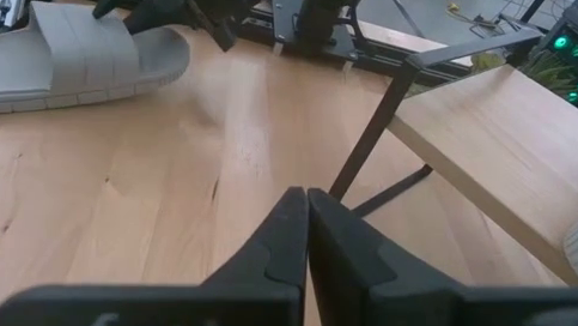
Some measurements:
I want the depth gap: how far behind point (91, 204) is point (535, 64)?
[1] 312 cm
[2] 684 cm
[3] 142 cm
[1]
How far off is point (91, 204) from the table at (81, 195), in cm? No need to be exact.
1 cm.
Does point (359, 251) appear closer to the camera than the table at (81, 195) in this picture?
[1] Yes
[2] No
[1]
Looking at this photo, what's the depth of point (43, 142)?
[1] 142 cm
[2] 32 cm
[3] 302 cm
[4] 67 cm
[2]
Distance of point (436, 145) from camera < 10 cm?
[1] No
[2] Yes
[1]
Calculate the distance from point (43, 142) to point (535, 64).
[1] 199 cm
[2] 396 cm
[2]
Give me the depth of point (286, 223).
[1] 8 cm
[2] 6 cm
[1]
Could you estimate how far point (382, 139) is from the camera?
[1] 27 cm
[2] 48 cm
[2]
